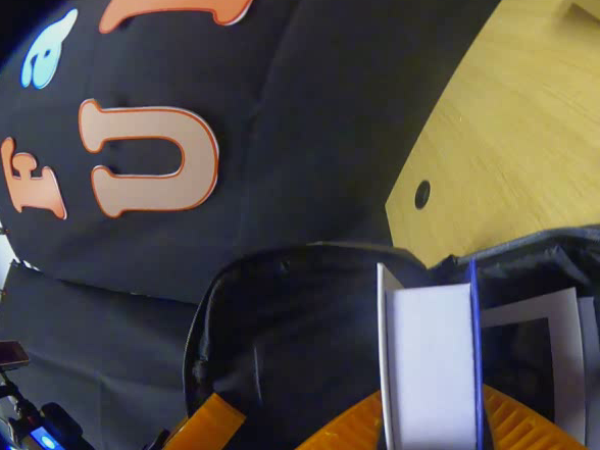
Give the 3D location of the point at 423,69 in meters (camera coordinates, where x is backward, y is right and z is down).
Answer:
(-0.508, 0.192, -0.326)

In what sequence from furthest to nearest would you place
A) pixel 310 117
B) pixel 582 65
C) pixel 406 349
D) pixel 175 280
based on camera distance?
pixel 175 280, pixel 310 117, pixel 582 65, pixel 406 349

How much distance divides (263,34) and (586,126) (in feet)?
1.549

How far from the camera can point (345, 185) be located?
69.4cm

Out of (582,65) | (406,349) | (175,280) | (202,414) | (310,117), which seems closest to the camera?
(406,349)

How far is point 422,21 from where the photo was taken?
0.432 meters

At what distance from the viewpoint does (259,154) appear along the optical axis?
2.049 feet

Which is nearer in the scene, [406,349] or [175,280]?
[406,349]

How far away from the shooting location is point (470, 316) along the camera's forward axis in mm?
103

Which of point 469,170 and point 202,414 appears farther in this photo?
point 469,170

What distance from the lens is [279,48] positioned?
46.9 centimetres

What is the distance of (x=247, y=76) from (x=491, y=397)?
57.1 centimetres

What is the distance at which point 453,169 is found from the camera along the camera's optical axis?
1.529 feet

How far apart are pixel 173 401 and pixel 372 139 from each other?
111.1 centimetres

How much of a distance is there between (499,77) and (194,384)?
20.94 inches

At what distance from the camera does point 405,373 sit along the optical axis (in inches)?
4.07

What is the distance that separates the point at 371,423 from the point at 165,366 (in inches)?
38.61

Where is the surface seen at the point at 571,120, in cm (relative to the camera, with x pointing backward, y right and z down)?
(-23.4, 25.6, -13.5)

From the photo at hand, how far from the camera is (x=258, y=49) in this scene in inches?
18.41

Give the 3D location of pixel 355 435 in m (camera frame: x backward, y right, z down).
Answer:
(-0.090, 0.012, 0.080)

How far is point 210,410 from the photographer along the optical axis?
0.160m

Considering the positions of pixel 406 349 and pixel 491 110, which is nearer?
pixel 406 349

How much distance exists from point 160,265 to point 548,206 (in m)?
0.843
